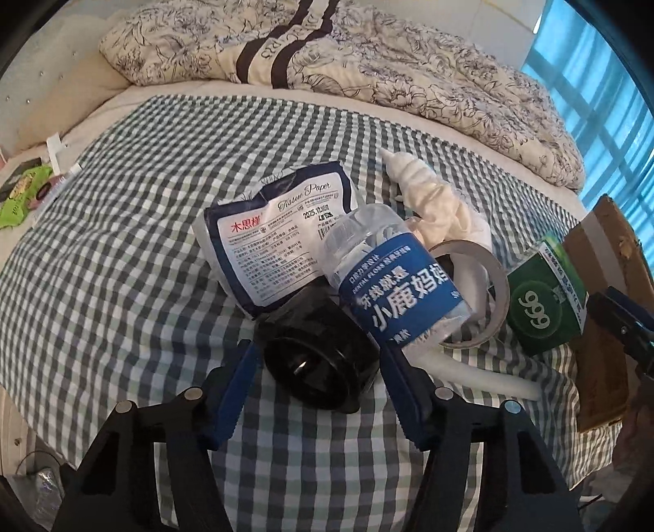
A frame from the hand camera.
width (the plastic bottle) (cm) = 5.2
